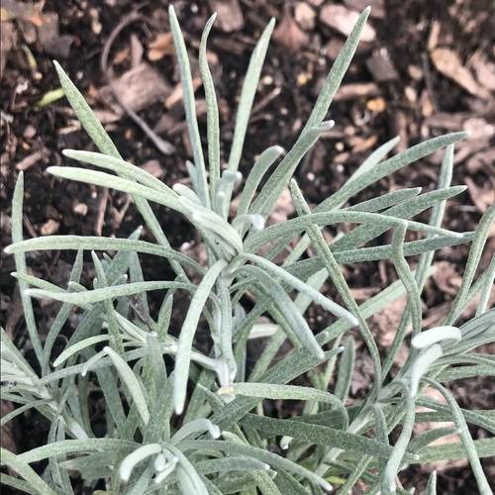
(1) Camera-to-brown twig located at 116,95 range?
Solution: ~33.6 cm.
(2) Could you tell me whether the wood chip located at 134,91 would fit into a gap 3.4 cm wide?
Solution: Yes.
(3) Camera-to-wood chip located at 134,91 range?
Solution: ~33.8 cm.
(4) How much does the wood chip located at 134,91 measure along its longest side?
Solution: ~3.0 cm.
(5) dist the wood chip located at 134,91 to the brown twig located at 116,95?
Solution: ~0.7 cm.
